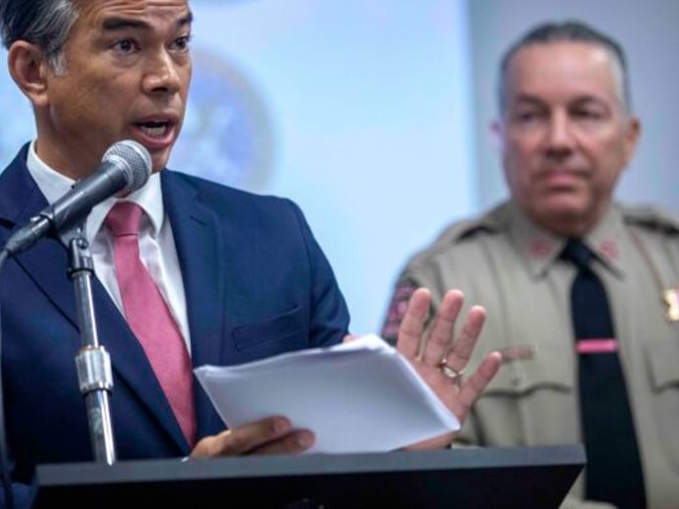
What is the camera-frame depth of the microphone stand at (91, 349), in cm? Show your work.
Opposite edges: (74, 227), (107, 465)
Real span across the view ≈ 29.9 cm
Apparent span = √((107 − 74)² + (465 − 227)²) = 240 px
Focal length ≈ 3560 px
Distance from the camera = focal length × real span / apparent span = 3560 × 29.9 / 240 = 443.5 cm
